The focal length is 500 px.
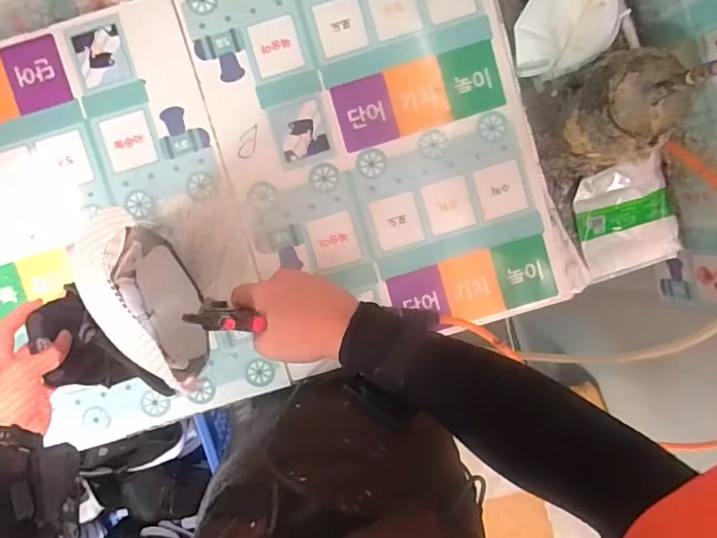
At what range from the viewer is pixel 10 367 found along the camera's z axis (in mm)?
452

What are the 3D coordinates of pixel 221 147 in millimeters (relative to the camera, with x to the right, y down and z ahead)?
(-180, -158, 651)

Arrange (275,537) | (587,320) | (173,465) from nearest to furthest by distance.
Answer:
(275,537), (587,320), (173,465)

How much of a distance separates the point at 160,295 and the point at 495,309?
1.453 ft

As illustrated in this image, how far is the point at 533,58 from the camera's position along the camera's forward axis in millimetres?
666

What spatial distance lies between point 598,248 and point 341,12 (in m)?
0.46

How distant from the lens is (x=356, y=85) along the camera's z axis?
2.187 feet

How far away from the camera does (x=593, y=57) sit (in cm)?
64.9

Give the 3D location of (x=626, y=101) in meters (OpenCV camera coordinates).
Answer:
(0.285, -0.180, 0.572)

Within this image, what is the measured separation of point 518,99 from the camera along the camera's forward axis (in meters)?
0.68

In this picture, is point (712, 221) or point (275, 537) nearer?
point (275, 537)

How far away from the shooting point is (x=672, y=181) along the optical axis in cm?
70.9

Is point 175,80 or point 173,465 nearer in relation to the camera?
point 175,80

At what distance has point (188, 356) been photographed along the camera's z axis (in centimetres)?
57.1

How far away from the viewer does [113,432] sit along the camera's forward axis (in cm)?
66.0

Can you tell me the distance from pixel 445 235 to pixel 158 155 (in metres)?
0.39

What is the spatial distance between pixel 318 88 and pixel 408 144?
0.454 feet

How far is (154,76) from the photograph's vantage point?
0.64 meters

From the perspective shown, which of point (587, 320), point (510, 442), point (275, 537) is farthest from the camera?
point (587, 320)

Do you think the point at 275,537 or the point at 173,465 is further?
the point at 173,465

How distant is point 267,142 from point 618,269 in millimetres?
501

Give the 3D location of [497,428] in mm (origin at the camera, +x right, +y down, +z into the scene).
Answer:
(172, 200, 641)

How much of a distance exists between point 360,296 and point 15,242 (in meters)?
0.46
